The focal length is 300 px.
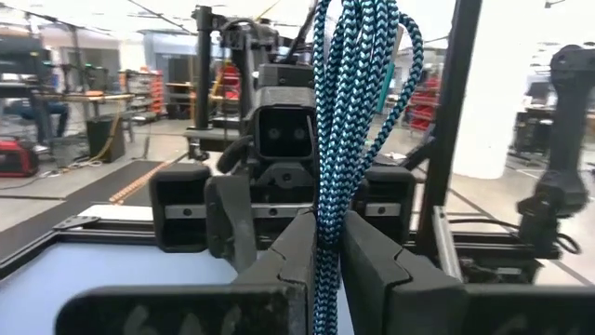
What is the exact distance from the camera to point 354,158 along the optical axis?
97mm

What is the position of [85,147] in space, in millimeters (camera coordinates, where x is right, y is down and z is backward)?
(-2742, -292, -3816)

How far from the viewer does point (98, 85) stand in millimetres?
4305

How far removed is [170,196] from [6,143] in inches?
161.22

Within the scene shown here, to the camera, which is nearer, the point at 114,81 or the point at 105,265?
the point at 105,265

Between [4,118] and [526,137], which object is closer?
[4,118]

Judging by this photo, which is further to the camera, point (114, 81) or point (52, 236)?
point (114, 81)

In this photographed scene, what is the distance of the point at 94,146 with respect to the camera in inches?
145.90

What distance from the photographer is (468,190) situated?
3489mm

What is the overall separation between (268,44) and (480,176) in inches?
162.95

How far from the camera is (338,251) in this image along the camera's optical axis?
0.334ft

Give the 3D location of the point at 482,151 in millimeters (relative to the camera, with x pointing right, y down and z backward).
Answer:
(2288, -239, -3741)

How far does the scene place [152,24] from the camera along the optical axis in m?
4.730

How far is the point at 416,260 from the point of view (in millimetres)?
68

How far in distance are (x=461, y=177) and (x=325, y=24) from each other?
439.1cm

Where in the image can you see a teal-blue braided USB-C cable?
[349,102]

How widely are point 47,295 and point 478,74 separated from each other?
4.164 meters

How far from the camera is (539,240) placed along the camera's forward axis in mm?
616
